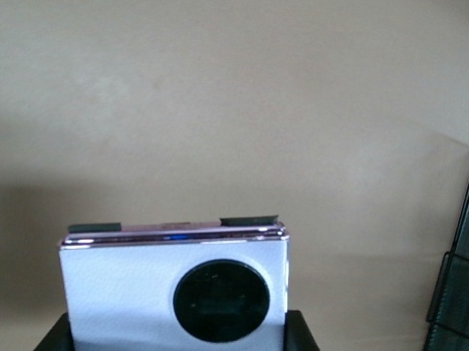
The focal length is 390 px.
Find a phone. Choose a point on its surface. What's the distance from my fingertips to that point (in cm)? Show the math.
Where the fingertips would meet: at (183, 323), depth ~ 16.4 cm
Phone: at (177, 303), depth ~ 12.6 cm
Ahead = object depth - fingertip depth = 12.6 - 16.4 = -3.8 cm
Right of the fingertips ~ 0.0 cm
Down from the fingertips ~ -2.1 cm
Straight-line distance = sqrt(ahead**2 + right**2 + down**2) = sqrt((-3.8)**2 + 0.0**2 + (-2.1)**2) = 4.3 cm
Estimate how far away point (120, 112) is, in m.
0.254
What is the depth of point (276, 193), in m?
0.329
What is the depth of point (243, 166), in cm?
30.8
